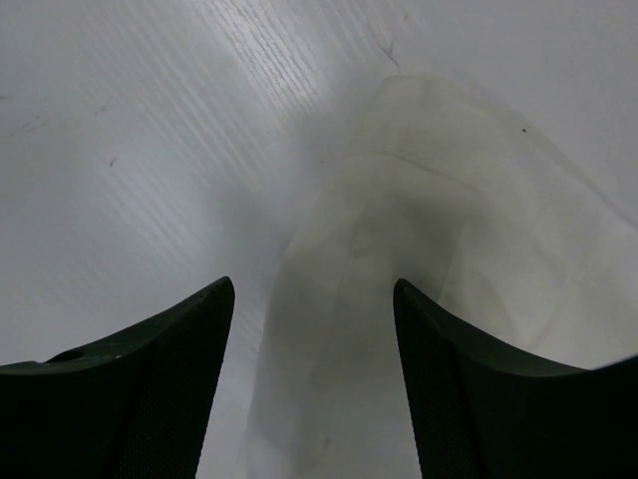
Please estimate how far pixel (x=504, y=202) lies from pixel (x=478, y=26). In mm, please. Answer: 72
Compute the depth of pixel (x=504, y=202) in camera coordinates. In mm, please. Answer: 171
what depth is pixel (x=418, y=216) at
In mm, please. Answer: 172
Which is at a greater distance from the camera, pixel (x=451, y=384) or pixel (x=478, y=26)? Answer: pixel (x=478, y=26)
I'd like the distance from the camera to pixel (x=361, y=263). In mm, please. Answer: 175
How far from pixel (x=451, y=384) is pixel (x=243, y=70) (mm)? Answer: 139
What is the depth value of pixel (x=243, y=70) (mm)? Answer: 158
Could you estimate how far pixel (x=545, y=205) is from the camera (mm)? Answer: 171
